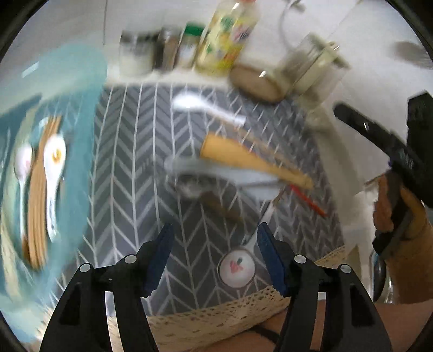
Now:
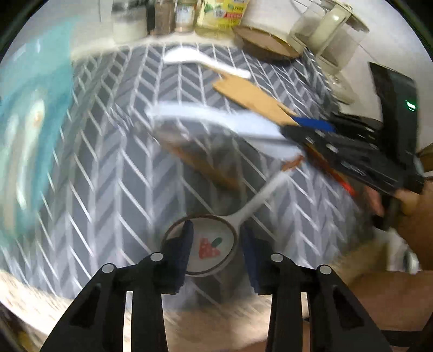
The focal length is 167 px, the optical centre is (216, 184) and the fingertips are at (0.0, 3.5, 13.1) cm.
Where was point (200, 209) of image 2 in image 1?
[218, 239]
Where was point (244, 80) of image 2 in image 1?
[241, 129]
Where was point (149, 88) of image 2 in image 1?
[166, 137]
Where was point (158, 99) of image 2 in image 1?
[176, 150]
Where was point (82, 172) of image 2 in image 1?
[121, 211]
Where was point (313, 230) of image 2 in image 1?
[292, 244]
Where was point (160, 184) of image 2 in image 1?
[188, 221]
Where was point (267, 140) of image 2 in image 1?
[259, 185]
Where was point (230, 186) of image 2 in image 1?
[237, 220]
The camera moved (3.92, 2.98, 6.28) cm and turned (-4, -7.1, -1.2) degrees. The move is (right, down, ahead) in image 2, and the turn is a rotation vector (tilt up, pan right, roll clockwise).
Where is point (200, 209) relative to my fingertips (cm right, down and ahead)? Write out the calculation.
Same point in image 1: (218, 239)
Lens distortion: small
With the camera's turn undone = (218, 239) rotated by (4, 7.1, 1.2) degrees = (238, 227)
Parallax in x = 238 − 200 = 38 px
Pixels from centre = 238 − 216 = 22 px
Depth = (focal length × move right − pixels from centre × move ahead) ÷ parallax = (167 × 3.92 − 22 × 6.28) ÷ 38 = (654.64 − 138.16) ÷ 38 = 516.48 ÷ 38 = 13.6 cm
Right of the camera = (x − centre x) × depth ÷ focal length = (200 − 216) × 13.6 ÷ 167 = -1.3 cm
Down from the camera = (y − centre y) × depth ÷ focal length = (209 − 184) × 13.6 ÷ 167 = 2.0 cm
Offset = (right, down, depth) − fingertips = (-1.3, 2.0, 13.6) − (0.0, 3.5, 13.1) = (-1.3, -1.5, 0.5) cm
Would the fingertips close on that exact spot? maybe
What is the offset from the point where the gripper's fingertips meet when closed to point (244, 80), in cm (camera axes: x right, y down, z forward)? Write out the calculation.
Same point in image 1: (241, 129)
Lens distortion: too large to triangulate
Depth ≈ 19.1 cm
Right of the camera ≈ 3.7 cm
Down from the camera ≈ -13.9 cm
Offset = (right, down, depth) − fingertips = (3.7, -13.9, 19.1) − (0.0, 3.5, 13.1) = (3.7, -17.4, 6.0) cm
Would the fingertips close on that exact spot? no
